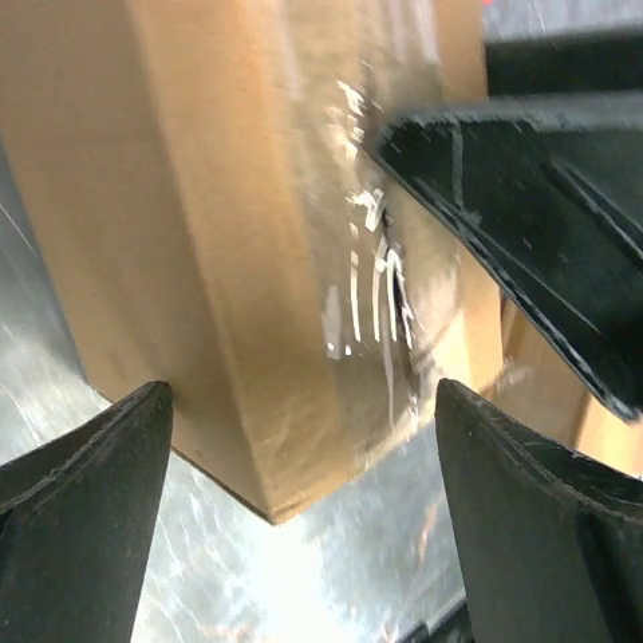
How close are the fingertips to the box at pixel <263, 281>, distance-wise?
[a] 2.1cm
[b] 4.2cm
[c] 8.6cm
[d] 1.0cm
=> [b]
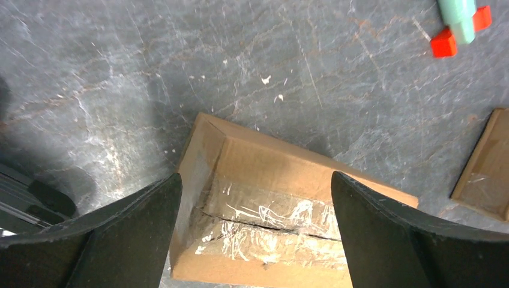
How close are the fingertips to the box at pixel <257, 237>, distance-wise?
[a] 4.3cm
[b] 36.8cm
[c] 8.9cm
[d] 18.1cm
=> [a]
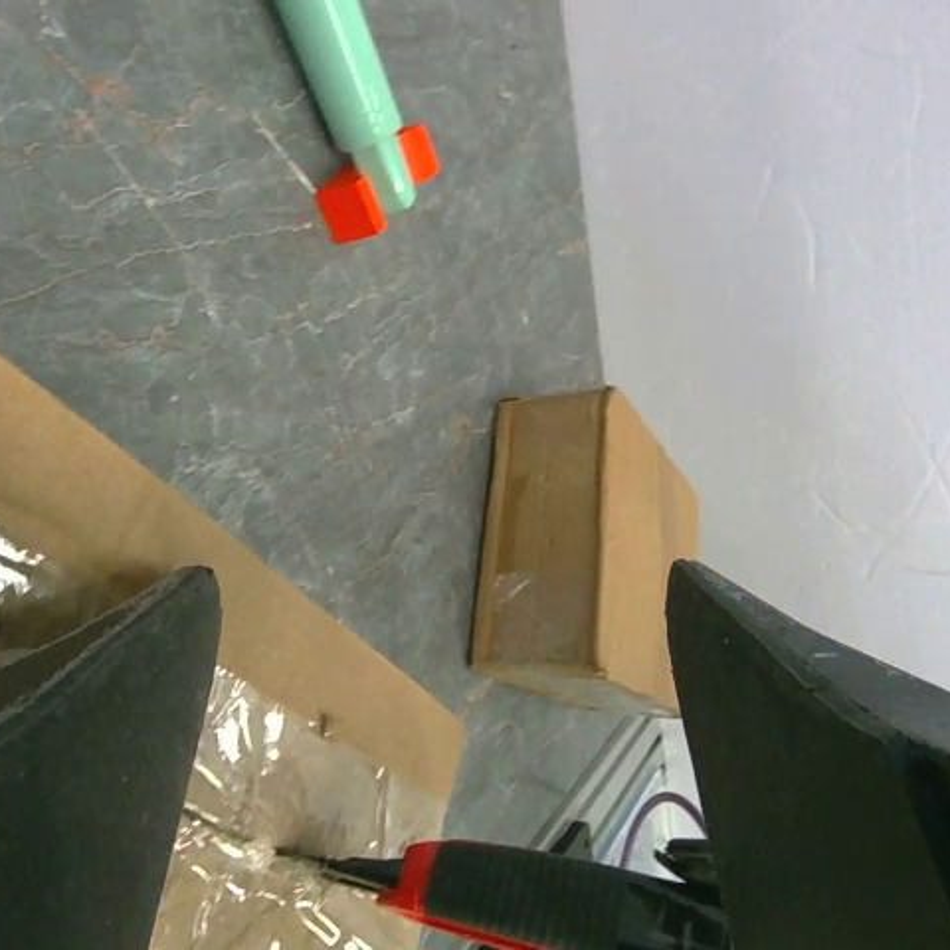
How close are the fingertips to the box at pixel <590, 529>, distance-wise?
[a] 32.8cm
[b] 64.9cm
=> [a]
